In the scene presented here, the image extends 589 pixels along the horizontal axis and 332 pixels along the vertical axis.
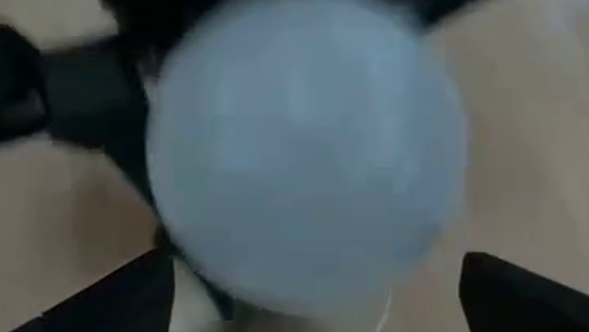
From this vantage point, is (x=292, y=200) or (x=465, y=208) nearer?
(x=292, y=200)

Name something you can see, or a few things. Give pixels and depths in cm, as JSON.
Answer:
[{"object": "lightbulb", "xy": [305, 148], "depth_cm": 8.7}]

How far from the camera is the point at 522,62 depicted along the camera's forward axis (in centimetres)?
26.9

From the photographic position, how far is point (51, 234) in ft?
0.704

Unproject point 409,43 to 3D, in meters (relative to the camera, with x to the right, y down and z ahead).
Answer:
(0.020, -0.021, 0.095)

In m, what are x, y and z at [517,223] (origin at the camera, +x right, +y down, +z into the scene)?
(0.098, 0.025, 0.238)

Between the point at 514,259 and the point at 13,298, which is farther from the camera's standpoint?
the point at 514,259

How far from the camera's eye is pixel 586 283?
9.11 inches

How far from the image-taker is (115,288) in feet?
0.273

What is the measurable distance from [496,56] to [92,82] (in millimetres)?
205

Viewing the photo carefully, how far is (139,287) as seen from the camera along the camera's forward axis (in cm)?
8.5

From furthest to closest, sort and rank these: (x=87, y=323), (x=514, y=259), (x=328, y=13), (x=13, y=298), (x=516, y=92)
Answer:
(x=516, y=92), (x=514, y=259), (x=13, y=298), (x=328, y=13), (x=87, y=323)

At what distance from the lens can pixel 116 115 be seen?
0.453ft

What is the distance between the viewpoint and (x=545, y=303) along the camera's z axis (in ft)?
0.266

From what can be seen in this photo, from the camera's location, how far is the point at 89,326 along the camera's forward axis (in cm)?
7.0

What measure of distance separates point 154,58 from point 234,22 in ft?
0.213

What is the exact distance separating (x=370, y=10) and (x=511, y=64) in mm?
198

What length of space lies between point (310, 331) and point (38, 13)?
195mm
